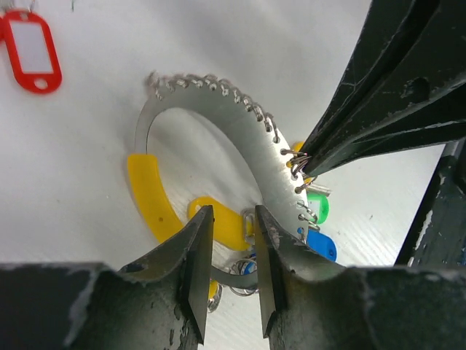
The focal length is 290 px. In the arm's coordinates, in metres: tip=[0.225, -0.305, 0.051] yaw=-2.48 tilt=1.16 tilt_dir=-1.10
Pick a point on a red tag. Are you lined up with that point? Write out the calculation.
Red tag: pixel (26, 32)
Going straight down, the gripper lands at: (210, 217)
Gap right in the picture: about -0.111 m
Gap up in the picture: about 0.098 m
Picture right, in the arm's axes = (cos(yaw), sin(yaw)) = (cos(-2.48), sin(-2.48)) = (-0.789, -0.614)
Picture up, in the arm's axes = (-sin(yaw), cos(yaw)) = (0.614, -0.789)
Move = gap right * picture right + gap up * picture up = -0.111 * (-0.789, -0.614) + 0.098 * (0.614, -0.789) = (0.148, -0.009) m
Goal = tip + move = (0.225, -0.305) + (0.148, -0.009) = (0.373, -0.314) m
Length of the move = sqrt(0.148^2 + (-0.009)^2) = 0.148 m
Lined up (within 0.02 m)? 0.148 >= 0.02, so no
